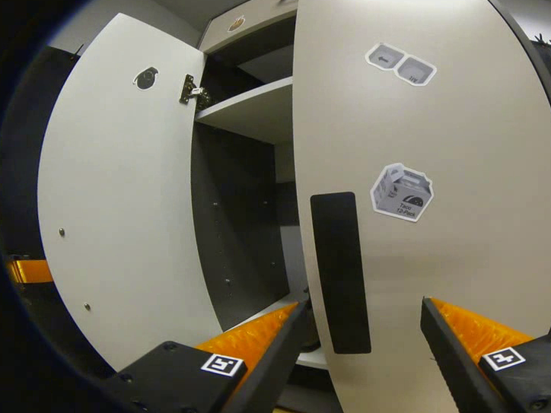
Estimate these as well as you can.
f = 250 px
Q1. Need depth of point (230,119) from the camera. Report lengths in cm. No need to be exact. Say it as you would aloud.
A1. forty-three centimetres

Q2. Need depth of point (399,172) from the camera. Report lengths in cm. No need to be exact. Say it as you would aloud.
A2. nineteen centimetres

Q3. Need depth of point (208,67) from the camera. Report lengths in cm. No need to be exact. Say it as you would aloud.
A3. forty-two centimetres

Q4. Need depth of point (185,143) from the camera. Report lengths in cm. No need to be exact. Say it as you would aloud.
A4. thirty-nine centimetres

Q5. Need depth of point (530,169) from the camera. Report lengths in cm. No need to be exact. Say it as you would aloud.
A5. twelve centimetres

